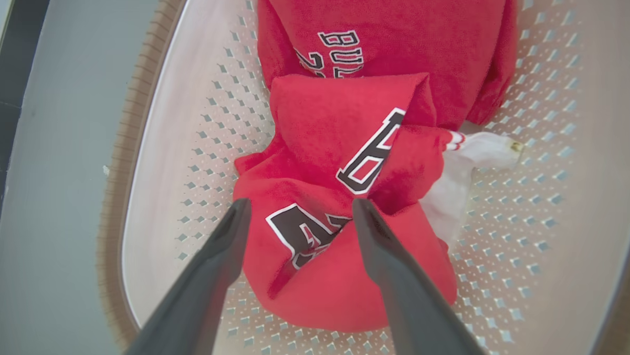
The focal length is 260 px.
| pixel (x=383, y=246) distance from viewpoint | 7.8 centimetres |
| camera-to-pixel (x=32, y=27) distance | 38.9 centimetres |
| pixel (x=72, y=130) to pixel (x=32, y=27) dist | 19.9 centimetres |
